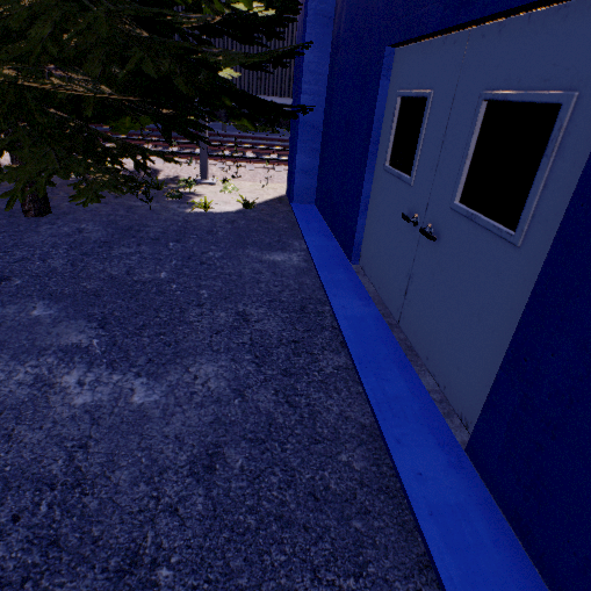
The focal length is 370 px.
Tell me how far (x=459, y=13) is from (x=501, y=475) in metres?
3.00

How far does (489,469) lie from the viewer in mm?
2187

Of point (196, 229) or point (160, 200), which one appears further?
point (160, 200)

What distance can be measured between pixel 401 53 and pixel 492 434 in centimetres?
363

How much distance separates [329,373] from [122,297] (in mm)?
2309

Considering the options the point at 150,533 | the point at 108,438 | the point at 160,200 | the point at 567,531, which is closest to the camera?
the point at 567,531

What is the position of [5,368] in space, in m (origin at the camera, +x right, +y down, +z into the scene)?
(-2.19, 0.55, 2.86)

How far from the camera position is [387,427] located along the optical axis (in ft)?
8.42

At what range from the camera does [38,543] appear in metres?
1.84

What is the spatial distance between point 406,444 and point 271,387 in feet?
3.48

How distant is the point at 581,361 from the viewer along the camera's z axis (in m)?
1.59

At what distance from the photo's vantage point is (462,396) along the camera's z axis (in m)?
2.64

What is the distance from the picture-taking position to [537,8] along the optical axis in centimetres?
197

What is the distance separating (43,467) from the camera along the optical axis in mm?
2185

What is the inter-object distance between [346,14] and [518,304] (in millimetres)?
5310

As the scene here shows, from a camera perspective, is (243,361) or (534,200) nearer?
(534,200)

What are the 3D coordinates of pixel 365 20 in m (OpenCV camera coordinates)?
(0.86, -3.40, 4.52)

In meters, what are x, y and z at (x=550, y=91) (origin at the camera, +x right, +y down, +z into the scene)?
(1.33, -1.06, 1.88)

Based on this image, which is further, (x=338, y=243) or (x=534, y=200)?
(x=338, y=243)

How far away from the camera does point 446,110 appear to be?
287 cm

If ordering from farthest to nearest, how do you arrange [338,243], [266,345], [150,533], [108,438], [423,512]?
[338,243] → [266,345] → [108,438] → [423,512] → [150,533]

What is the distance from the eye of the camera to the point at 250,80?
12723 mm

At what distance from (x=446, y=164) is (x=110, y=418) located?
3063 millimetres
